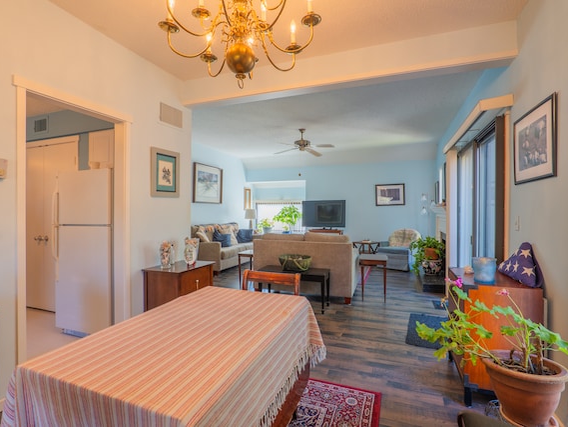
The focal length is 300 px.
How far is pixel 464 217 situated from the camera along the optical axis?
4.02 meters

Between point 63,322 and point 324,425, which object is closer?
point 324,425

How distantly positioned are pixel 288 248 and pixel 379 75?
2477mm

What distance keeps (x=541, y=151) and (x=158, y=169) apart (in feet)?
10.6

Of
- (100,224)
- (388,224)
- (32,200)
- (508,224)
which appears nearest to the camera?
(508,224)

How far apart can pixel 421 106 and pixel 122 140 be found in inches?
160

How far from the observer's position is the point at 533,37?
206 cm

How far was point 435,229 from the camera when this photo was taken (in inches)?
256

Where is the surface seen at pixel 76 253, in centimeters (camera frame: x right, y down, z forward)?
(-213, 41, 304)

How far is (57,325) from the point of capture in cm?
318

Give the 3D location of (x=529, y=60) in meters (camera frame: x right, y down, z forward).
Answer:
(1.74, -1.08, 2.12)

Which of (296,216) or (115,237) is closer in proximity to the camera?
(115,237)

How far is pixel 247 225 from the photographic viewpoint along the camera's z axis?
894cm

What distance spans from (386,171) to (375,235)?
66.2 inches

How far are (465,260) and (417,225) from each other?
3475 mm

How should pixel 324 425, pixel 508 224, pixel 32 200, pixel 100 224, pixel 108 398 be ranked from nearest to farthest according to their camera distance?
pixel 108 398
pixel 324 425
pixel 508 224
pixel 100 224
pixel 32 200

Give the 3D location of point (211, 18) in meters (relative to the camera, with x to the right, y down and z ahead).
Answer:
(-0.60, -1.59, 2.43)

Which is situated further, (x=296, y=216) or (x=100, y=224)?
(x=296, y=216)

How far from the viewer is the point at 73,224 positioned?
307 cm

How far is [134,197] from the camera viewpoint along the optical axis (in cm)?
289

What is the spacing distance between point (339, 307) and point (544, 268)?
2456 mm

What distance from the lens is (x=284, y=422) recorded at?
54.7 inches

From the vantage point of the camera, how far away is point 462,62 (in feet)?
8.19
